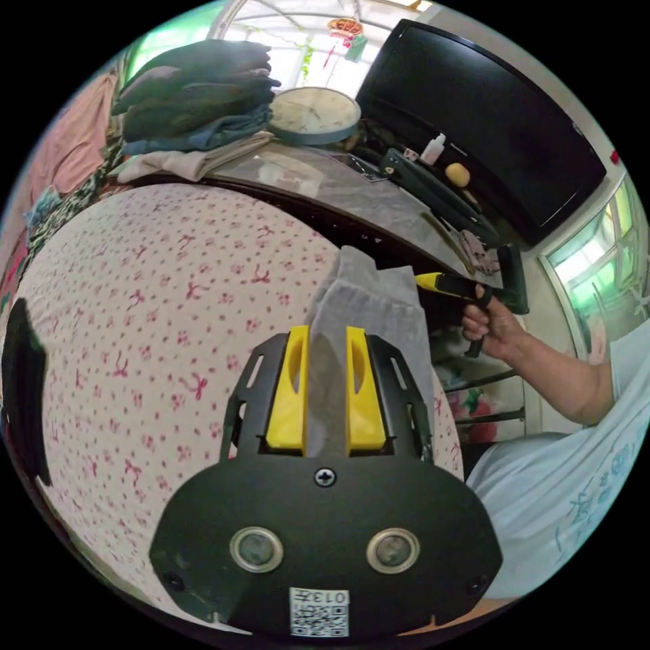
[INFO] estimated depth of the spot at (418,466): 4.7cm
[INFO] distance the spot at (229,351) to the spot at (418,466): 24.0cm
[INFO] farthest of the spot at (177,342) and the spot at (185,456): the spot at (177,342)
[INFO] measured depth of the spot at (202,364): 20.9cm
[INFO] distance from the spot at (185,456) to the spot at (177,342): 14.7cm
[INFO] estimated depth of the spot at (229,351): 22.7cm
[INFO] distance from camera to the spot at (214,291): 24.9cm
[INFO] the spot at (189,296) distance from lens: 23.4cm
